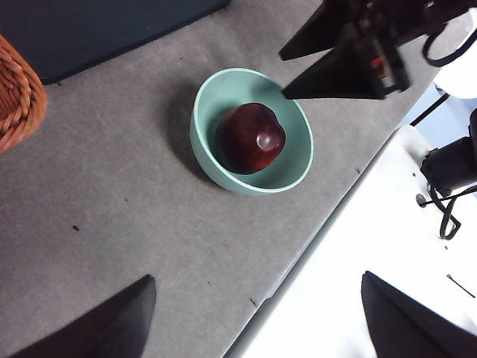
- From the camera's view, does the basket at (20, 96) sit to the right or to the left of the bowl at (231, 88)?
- left
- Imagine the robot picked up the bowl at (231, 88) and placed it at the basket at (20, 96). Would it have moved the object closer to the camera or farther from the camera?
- closer
